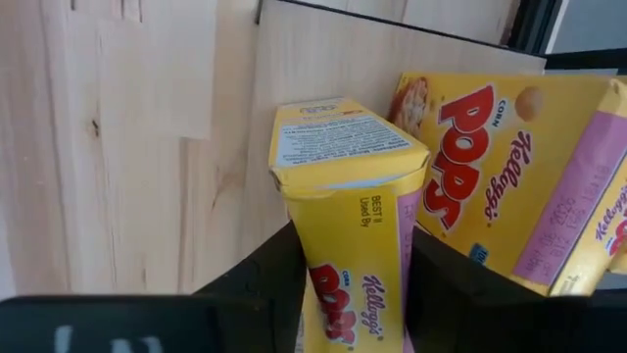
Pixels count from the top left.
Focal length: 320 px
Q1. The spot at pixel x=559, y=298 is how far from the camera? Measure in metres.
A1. 0.041 metres

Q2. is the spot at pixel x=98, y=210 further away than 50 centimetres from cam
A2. no

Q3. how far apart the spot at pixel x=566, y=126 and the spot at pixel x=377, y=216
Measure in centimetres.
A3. 7.6 centimetres

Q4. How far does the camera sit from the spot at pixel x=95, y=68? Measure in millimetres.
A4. 198 millimetres

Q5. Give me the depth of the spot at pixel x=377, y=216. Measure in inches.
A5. 2.8 inches

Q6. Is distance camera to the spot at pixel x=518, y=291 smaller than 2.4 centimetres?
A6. no

